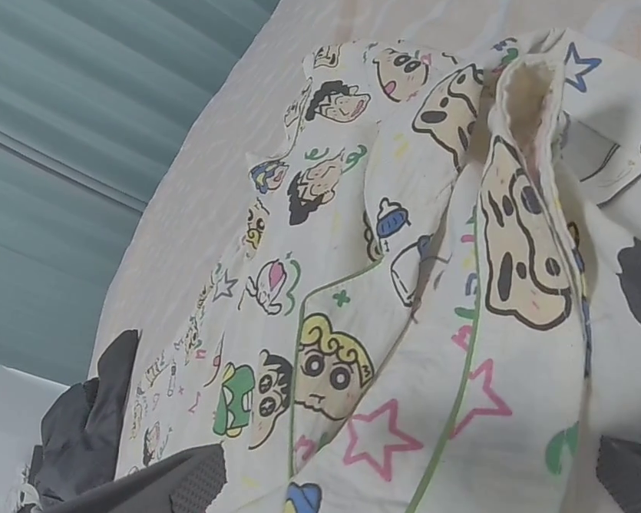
Question: Checking: how far is the point at column 437, row 215 from my camera right now?
A. 0.11 m
B. 0.16 m
C. 0.08 m
D. 0.23 m
Answer: B. 0.16 m

Question: Who's closer to the camera, the point at column 144, row 44 or the point at column 213, row 208?
A. the point at column 213, row 208
B. the point at column 144, row 44
Answer: A. the point at column 213, row 208

Question: Estimate the extra distance from the camera to the point at column 119, row 402 compared with the point at column 530, row 474.
A. 0.25 m
B. 0.51 m
Answer: B. 0.51 m

Question: Which is farther out, the point at column 294, row 423 or the point at column 160, row 316?
A. the point at column 160, row 316
B. the point at column 294, row 423
Answer: A. the point at column 160, row 316

Question: how far away is the point at column 294, row 423 from the point at column 119, row 402
A. 0.13 m
B. 0.55 m
C. 0.21 m
D. 0.34 m
Answer: B. 0.55 m

Question: The point at column 213, row 208 to the point at column 160, row 316, how far?
A. 0.18 m
B. 0.09 m
C. 0.04 m
Answer: A. 0.18 m

